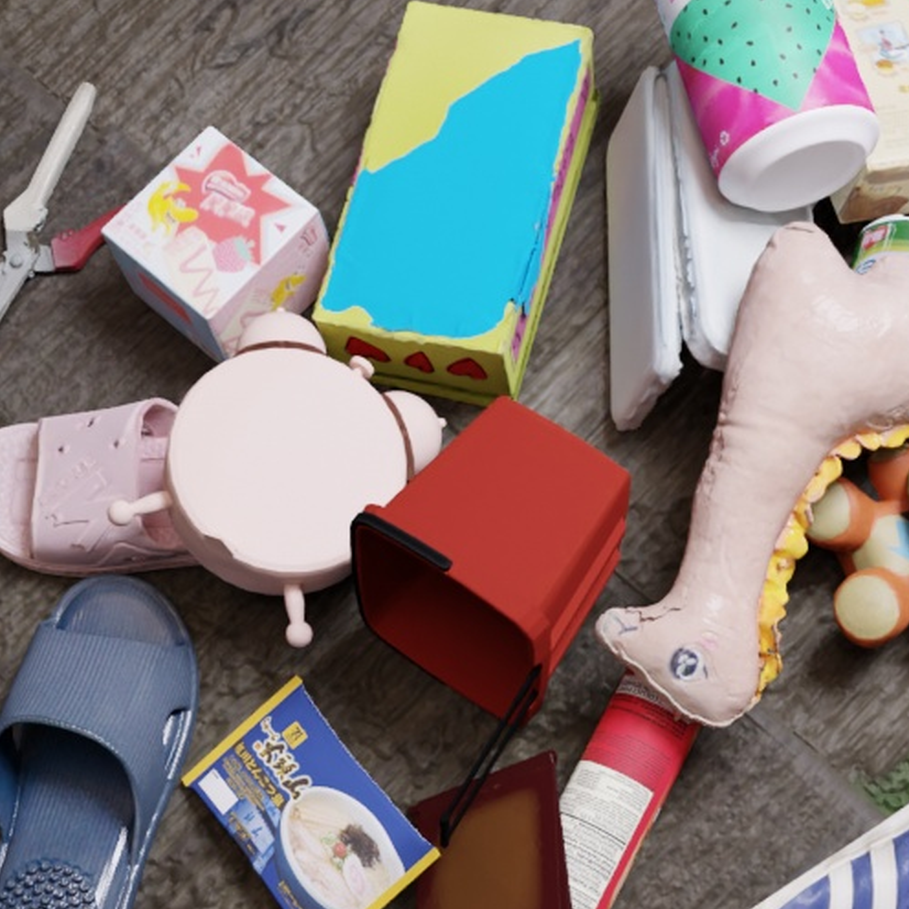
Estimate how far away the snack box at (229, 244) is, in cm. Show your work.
Endpoints: (155, 175), (308, 310)
Physical size: about 12.2 cm
Size in pixels = sqrt((308 - 155)^2 + (310 - 175)^2) = 204 px
Focal length: about 1680 px
Depth = focal length * physical size / size in pixels = 1680 * 12.2 / 204 = 100.5 cm
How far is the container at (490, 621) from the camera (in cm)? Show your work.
Endpoints: (629, 475), (430, 834)
Physical size: about 21.6 cm
Size in pixels = sqrt((629 - 430)^2 + (834 - 475)^2) = 410 px
Depth = focal length * physical size / size in pixels = 1680 * 21.6 / 410 = 88.5 cm
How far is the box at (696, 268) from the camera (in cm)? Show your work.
Endpoints: (644, 69), (642, 420)
Physical size: about 20.2 cm
Size in pixels = sqrt((644 - 642)^2 + (420 - 69)^2) = 351 px
Depth = focal length * physical size / size in pixels = 1680 * 20.2 / 351 = 96.7 cm
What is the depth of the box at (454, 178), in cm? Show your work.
Endpoints: (510, 14), (403, 388)
Physical size: about 23.1 cm
Size in pixels = sqrt((510 - 403)^2 + (388 - 14)^2) = 389 px
Depth = focal length * physical size / size in pixels = 1680 * 23.1 / 389 = 99.8 cm
